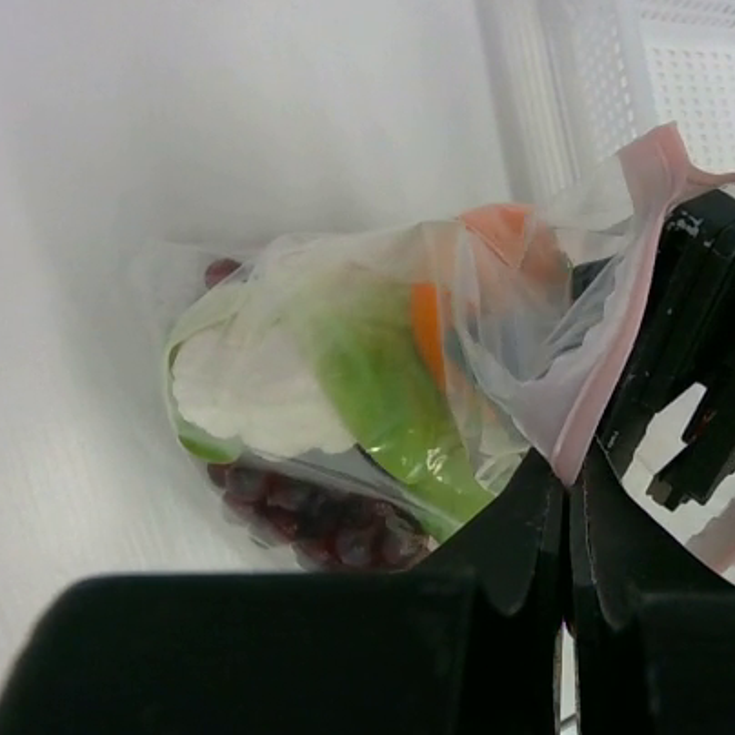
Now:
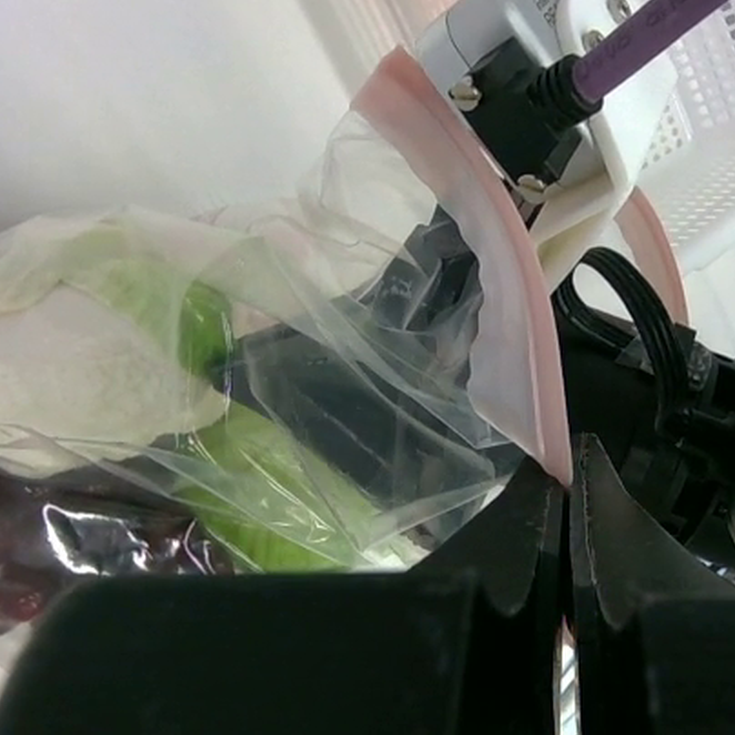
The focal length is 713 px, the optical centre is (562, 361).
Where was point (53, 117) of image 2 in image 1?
[297, 200]
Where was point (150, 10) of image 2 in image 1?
[392, 141]
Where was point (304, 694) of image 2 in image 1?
on the gripper
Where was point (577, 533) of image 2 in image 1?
on the gripper
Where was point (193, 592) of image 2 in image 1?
on the gripper
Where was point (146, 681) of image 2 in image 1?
on the gripper
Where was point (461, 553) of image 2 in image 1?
on the gripper
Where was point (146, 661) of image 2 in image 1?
on the gripper
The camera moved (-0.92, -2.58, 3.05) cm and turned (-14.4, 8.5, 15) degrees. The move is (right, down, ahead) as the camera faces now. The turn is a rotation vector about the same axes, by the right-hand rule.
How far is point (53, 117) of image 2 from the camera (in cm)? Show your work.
Match in image 1: (297, 200)
Lens distortion: too large to triangulate
Estimated depth ≈ 30.6 cm
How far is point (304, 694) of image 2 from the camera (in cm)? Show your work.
Match in image 1: it moves with the camera, so can't triangulate
Estimated depth ≈ 3.1 cm
